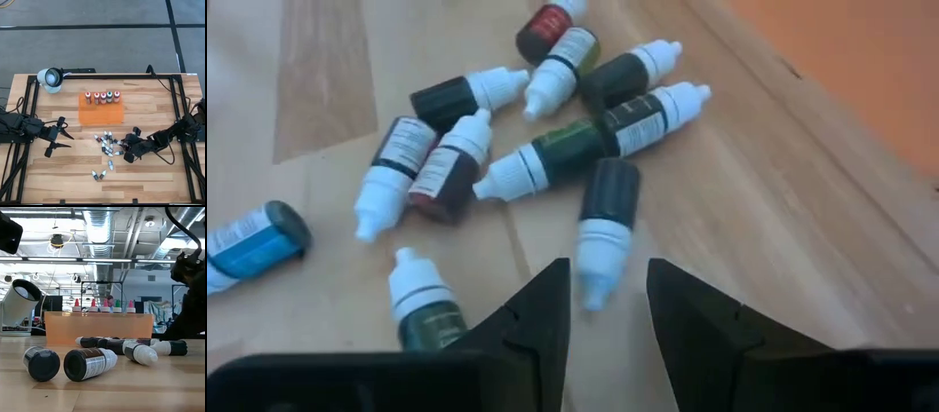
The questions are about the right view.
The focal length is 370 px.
alignment offset from the gripper's centerline to the dark vial at [605, 223]: 0.1cm left, 1.1cm up
the dark vial at [605, 223] axial distance ahead of gripper: 1.0cm
